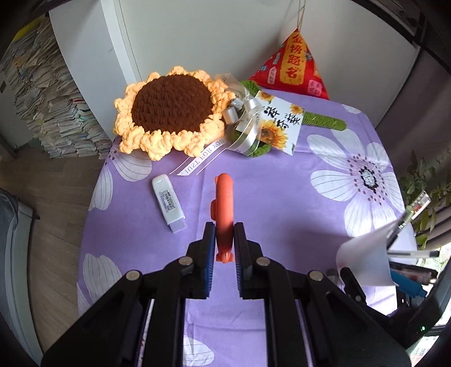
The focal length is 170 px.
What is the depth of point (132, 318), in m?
0.043
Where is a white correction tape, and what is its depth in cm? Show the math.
Position in the image: (168, 204)
Opposite edges: (159, 207), (178, 199)
Size in the image = √((178 − 159)² + (207 − 199)²) = 21 px
Real size ≈ 2.5 cm
Depth = focal length × real size / size in the image = 170 × 2.5 / 21 = 20.2 cm
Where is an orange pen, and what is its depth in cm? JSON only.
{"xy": [224, 214], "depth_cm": 11.9}
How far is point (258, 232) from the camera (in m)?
0.199
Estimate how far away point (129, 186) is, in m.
0.227
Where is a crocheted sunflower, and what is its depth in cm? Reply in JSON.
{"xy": [172, 110], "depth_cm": 20.6}
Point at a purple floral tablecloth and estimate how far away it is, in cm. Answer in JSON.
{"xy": [282, 203], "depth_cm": 21.6}
